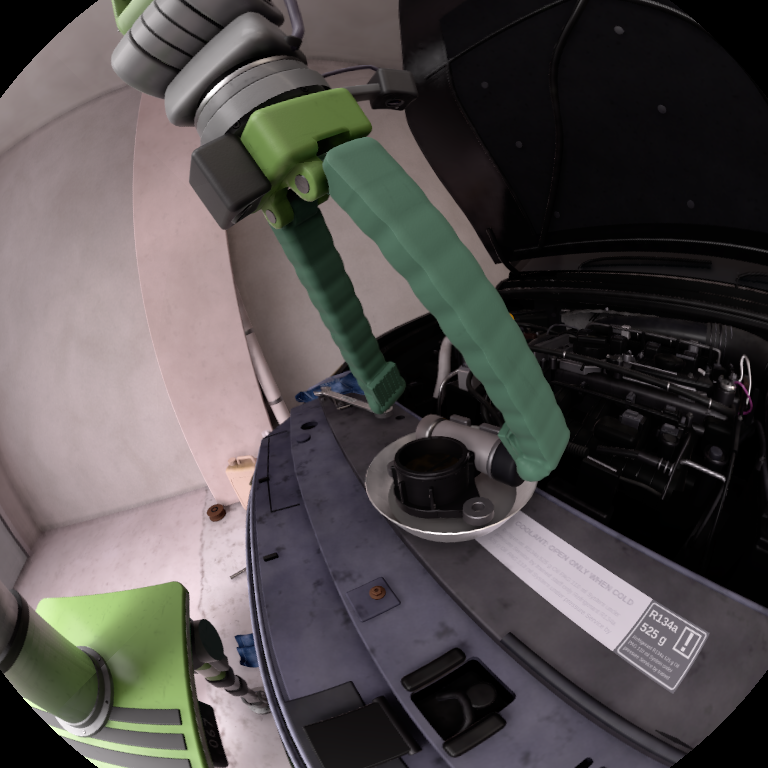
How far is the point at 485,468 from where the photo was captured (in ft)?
0.70

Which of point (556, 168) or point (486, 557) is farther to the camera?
point (556, 168)

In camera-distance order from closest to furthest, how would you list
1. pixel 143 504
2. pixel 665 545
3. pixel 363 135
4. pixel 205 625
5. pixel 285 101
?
pixel 285 101 < pixel 363 135 < pixel 665 545 < pixel 205 625 < pixel 143 504

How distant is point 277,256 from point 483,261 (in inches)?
62.23

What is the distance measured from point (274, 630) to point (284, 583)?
0.05 meters

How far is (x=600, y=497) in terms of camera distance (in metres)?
0.31

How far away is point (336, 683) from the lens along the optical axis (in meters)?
0.11

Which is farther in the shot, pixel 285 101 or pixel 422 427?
pixel 422 427

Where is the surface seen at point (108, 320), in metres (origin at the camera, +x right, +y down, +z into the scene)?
(-1.505, -0.347, 1.036)

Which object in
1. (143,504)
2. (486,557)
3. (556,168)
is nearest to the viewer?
(486,557)

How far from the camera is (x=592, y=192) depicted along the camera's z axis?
561mm

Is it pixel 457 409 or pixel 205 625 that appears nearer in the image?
pixel 205 625

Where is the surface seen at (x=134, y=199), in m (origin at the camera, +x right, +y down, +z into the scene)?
(-1.138, -0.842, 0.765)

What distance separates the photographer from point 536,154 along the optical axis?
1.919 ft

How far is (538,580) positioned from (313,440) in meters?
0.33

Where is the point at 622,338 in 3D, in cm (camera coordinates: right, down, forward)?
(48.5, -9.3, 44.1)

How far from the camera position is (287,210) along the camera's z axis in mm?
126

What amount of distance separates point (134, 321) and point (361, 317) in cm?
163.8

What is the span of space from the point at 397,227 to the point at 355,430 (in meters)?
0.32

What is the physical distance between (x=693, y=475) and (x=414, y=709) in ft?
1.42

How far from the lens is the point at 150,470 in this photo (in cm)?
130.8

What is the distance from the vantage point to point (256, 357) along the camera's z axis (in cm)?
126.3

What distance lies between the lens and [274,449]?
41.4 cm
